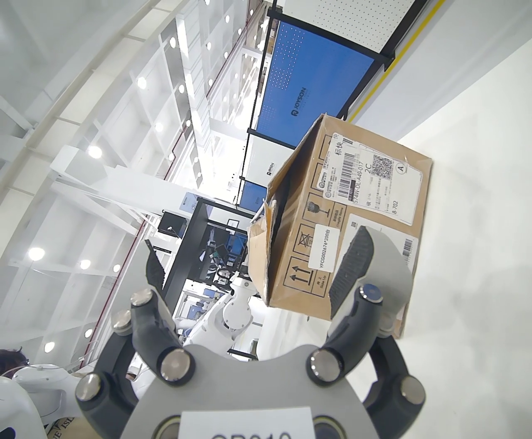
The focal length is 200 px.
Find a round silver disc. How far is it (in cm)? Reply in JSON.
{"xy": [176, 363], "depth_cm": 5.6}
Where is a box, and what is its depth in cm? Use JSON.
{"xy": [346, 177], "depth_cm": 24.1}
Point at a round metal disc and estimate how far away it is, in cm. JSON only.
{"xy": [326, 368], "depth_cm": 5.6}
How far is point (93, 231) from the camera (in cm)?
437.4
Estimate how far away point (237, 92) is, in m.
6.14
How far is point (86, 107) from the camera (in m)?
3.18
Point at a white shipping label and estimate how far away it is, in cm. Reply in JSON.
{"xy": [324, 247], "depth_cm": 22.4}
